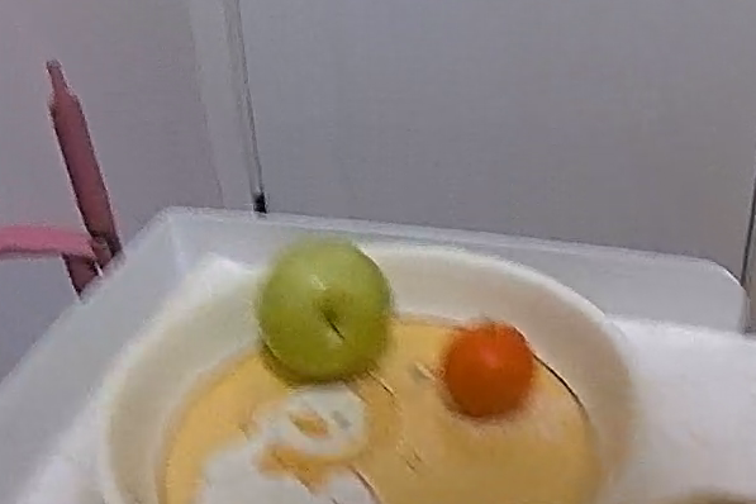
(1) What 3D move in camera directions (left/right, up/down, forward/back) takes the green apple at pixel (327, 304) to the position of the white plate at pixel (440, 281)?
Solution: 39 millimeters to the right / 13 millimeters up / 50 millimeters forward.
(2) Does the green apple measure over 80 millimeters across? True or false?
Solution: False.
